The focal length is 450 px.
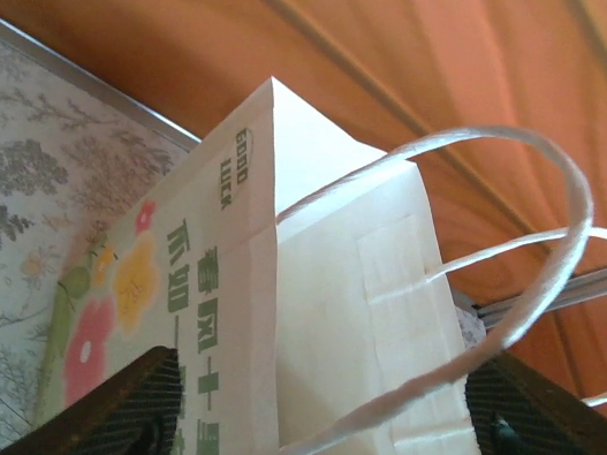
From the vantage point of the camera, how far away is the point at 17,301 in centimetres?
33.0

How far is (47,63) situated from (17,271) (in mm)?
214

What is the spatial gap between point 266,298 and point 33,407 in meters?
0.257

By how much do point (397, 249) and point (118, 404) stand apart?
20.2 cm

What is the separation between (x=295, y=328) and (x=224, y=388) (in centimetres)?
12.0

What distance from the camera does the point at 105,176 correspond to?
1.379 ft

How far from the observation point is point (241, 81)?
0.488 m

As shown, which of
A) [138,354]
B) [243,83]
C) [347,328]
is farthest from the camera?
[243,83]

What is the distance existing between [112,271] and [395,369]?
0.172m

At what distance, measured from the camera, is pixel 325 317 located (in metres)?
0.265

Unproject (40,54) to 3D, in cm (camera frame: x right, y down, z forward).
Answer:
(-25.3, -16.7, 43.1)

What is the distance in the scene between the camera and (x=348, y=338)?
9.97 inches

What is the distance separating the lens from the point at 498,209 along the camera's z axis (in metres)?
0.676

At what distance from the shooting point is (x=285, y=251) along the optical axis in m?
0.284

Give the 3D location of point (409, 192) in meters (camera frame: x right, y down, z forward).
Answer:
(0.062, -0.020, 0.261)

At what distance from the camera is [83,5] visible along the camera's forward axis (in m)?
0.417

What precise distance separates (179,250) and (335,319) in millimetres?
99

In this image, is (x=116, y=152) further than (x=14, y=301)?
Yes

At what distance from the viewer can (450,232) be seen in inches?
28.74

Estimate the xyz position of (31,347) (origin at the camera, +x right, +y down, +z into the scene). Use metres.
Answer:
(-0.194, 0.085, 0.326)

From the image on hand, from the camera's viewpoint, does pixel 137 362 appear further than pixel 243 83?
No

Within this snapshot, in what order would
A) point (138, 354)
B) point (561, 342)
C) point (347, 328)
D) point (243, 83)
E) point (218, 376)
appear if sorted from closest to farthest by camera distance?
point (218, 376), point (138, 354), point (347, 328), point (243, 83), point (561, 342)

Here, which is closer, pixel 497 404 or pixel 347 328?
pixel 497 404
